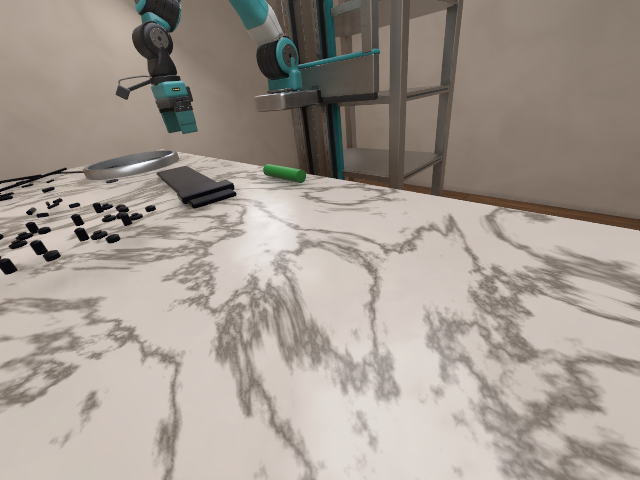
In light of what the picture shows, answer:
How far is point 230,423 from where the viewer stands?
190mm

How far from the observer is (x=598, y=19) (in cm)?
154.7

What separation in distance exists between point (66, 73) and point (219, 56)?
1.295m

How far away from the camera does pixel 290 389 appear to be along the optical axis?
207 mm

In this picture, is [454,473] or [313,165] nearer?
[454,473]

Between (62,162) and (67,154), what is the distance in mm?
74

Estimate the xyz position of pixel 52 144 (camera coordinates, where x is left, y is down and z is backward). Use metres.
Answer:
(2.072, -0.740, -2.131)

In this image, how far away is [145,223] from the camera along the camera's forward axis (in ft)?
1.782

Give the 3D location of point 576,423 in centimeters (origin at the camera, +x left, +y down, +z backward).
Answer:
(-15.6, 11.2, -16.7)

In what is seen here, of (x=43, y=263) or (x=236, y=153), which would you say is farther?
(x=236, y=153)

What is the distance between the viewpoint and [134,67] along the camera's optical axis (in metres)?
2.350

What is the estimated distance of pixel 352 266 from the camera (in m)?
0.337

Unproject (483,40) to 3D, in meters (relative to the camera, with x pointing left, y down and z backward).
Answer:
(-1.149, -1.402, -1.934)

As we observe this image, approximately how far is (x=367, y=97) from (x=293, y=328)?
0.799 metres

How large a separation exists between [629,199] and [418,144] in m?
1.475

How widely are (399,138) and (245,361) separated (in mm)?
852

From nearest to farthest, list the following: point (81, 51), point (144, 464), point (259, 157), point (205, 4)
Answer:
point (144, 464) < point (81, 51) < point (205, 4) < point (259, 157)

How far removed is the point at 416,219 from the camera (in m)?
0.428

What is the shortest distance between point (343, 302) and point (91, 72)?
117.13 inches

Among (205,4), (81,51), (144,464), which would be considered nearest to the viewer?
(144,464)

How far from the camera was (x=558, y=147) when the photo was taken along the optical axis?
188.8cm

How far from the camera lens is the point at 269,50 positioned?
0.853 metres

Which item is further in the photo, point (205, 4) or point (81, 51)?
point (205, 4)
